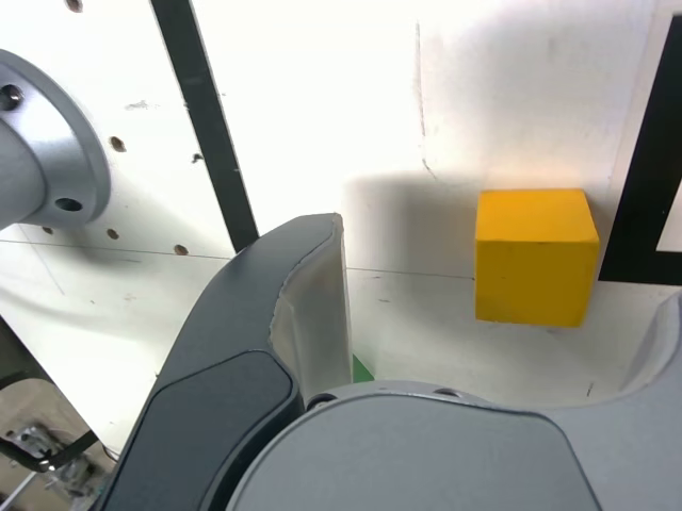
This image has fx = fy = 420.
Q1. how much further back is the spot at column 362, row 369 compared to the point at column 141, row 48
(in cm) Just the number.
A1. 8.3

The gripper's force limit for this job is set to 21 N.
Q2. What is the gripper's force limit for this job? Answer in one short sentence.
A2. The gripper's force limit is 21 N.

Q3. Is the point at column 451, row 115 or the point at column 33, row 385 the nearer one?
A3. point at column 451, row 115

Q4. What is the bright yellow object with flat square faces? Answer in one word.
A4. Cube

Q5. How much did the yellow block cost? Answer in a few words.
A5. Can't tell from the photo.

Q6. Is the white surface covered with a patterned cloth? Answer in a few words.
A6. No, it's bare.

Q7. How much distance separates the camera from the yellow cube at column 534, row 256? (in cm) Just the number.
A7. 14.5

